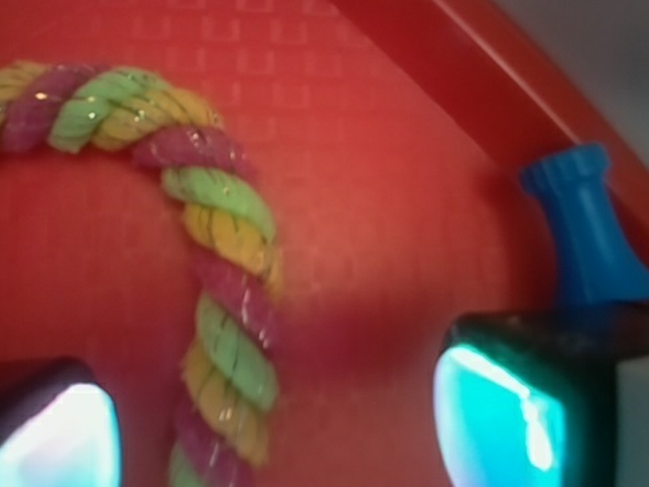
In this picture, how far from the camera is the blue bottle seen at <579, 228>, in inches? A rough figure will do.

About 4in

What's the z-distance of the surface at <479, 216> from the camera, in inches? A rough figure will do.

About 4in

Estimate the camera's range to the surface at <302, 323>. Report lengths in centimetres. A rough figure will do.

About 10cm

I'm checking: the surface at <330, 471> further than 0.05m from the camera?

Yes

